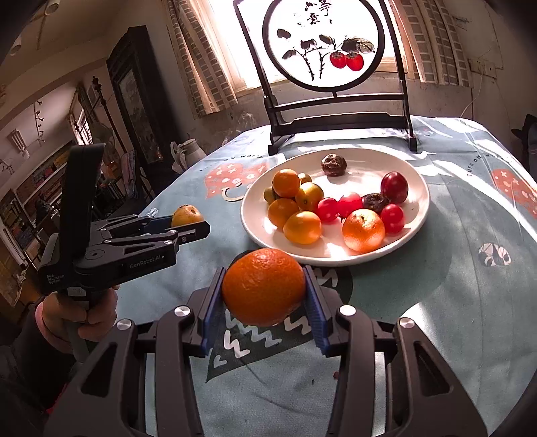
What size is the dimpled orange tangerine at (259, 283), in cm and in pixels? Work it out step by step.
Real size ≈ 3.9 cm
Edges: (237, 259), (289, 315)
Size in the image = √((289 - 237)² + (315 - 259)²) = 76 px
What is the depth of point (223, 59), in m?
0.980
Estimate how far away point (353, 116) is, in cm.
42.6
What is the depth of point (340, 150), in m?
0.346
